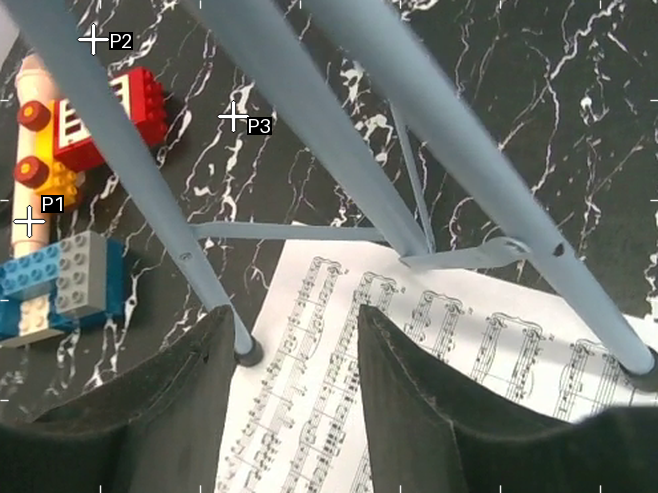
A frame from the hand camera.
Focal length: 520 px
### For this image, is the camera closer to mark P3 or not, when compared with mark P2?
yes

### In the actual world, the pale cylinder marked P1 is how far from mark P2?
234 millimetres

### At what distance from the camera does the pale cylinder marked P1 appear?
462 millimetres

